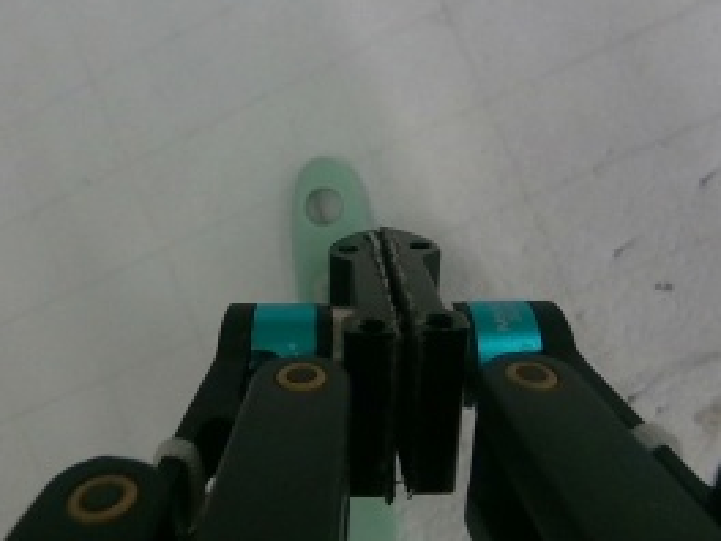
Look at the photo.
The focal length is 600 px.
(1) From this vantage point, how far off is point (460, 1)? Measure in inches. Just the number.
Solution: 4.4
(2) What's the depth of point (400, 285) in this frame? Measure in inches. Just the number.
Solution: 3.3
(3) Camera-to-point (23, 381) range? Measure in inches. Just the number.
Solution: 5.0
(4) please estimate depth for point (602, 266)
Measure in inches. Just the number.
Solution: 4.4
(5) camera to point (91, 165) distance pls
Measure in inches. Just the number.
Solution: 4.8
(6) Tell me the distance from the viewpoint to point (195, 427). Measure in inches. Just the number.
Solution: 2.7
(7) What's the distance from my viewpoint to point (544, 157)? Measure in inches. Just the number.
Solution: 4.4
